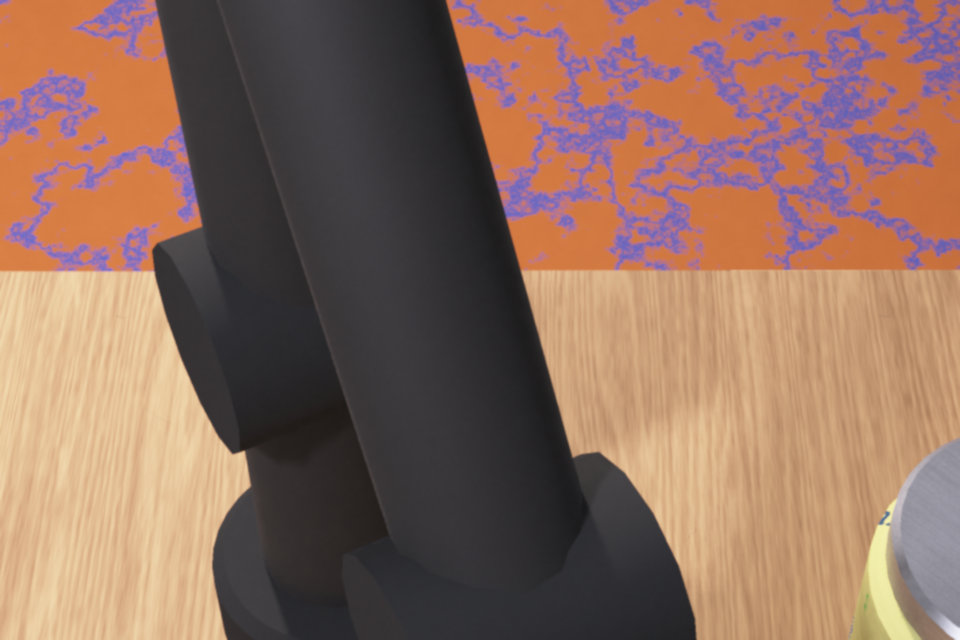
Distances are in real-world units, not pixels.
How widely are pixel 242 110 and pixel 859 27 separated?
1.782 m

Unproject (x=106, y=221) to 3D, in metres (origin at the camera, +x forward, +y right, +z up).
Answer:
(1.943, -0.374, 0.099)

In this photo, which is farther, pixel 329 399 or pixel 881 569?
pixel 881 569

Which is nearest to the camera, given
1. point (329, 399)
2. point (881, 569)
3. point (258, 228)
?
point (258, 228)

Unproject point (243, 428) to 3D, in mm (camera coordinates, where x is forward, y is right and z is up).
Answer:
(469, -57, -26)

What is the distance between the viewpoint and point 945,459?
0.514 m

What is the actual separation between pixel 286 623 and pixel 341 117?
0.736 ft

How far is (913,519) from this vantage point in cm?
50.1

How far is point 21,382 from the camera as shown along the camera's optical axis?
0.662 metres

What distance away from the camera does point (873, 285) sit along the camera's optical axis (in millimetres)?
687

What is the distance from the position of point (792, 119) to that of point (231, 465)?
1471mm

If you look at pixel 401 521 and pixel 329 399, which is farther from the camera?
pixel 329 399

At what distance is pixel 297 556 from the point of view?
0.543 m

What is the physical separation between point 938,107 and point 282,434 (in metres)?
1.662

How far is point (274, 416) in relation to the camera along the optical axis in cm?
47.1

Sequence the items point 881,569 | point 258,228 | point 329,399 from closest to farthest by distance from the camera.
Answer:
point 258,228 → point 329,399 → point 881,569

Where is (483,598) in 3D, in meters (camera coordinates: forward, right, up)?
(0.413, 0.001, -0.059)

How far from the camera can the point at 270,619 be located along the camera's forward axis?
1.830 ft

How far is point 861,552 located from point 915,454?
4.5cm

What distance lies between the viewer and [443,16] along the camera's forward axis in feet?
1.258

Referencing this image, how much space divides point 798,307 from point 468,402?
1.003 ft

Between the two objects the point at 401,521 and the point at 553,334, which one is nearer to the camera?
the point at 401,521

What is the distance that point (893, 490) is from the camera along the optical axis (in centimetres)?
62.8
